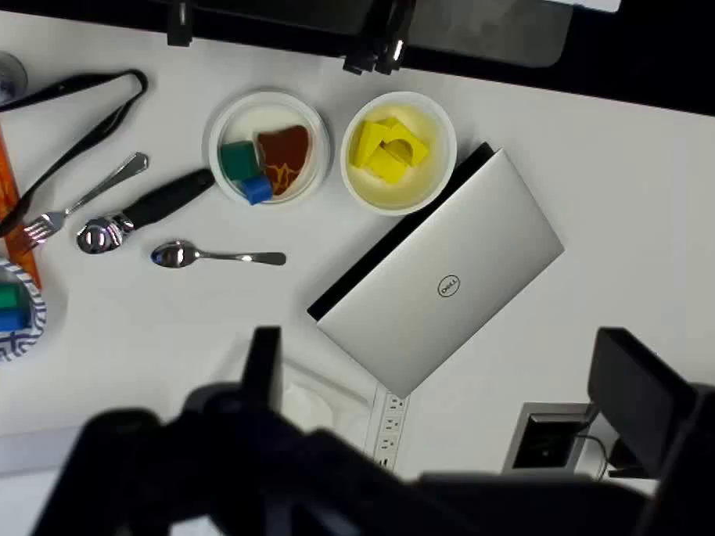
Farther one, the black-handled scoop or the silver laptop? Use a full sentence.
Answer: Between the black-handled scoop and the silver laptop, the more distant from the lens is the silver laptop.
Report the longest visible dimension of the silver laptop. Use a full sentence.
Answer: The real-world length of the silver laptop comes to approximately 34.0 cm.
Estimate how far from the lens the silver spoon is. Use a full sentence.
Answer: From where the picture was taken, the silver spoon is about 77.2 cm away.
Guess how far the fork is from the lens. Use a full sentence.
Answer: The image puts the fork at a depth of 68.9 cm.
